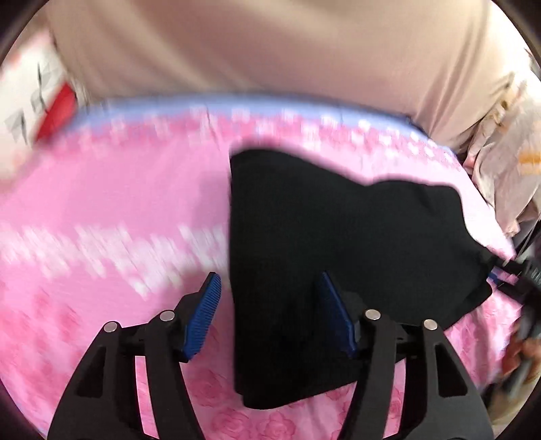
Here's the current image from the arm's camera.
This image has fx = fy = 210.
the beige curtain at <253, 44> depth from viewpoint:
29.5 cm
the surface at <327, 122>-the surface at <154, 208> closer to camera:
The surface at <154, 208>
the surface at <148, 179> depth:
25.5 cm
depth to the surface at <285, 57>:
32.6 cm
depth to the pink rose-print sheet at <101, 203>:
21.6 cm
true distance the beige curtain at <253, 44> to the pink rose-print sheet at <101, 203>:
38.8 cm
